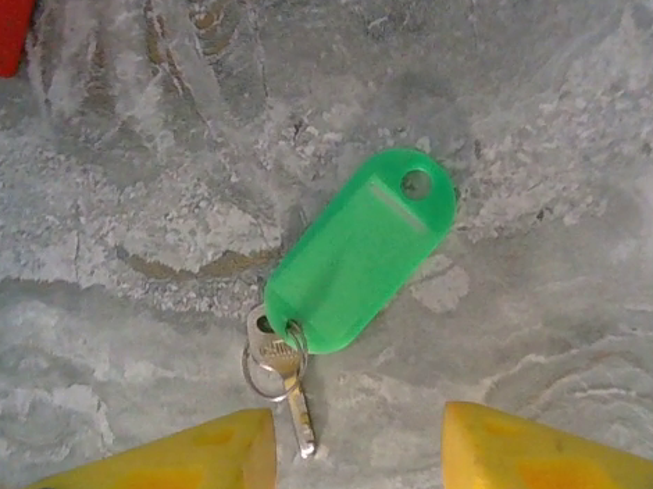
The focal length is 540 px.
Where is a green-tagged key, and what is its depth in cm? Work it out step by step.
Position in the image: (359, 250)
Edge pixels: (284, 337), (437, 162)
Apparent span = √((437 - 284)² + (337 - 162)²) = 232 px
Actual span ≈ 4.8 cm
Depth = focal length · actual span / apparent span = 540 · 4.8 / 232 = 11.2 cm
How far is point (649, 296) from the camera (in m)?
0.104
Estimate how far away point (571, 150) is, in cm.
10.4
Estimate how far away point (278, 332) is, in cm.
11.6
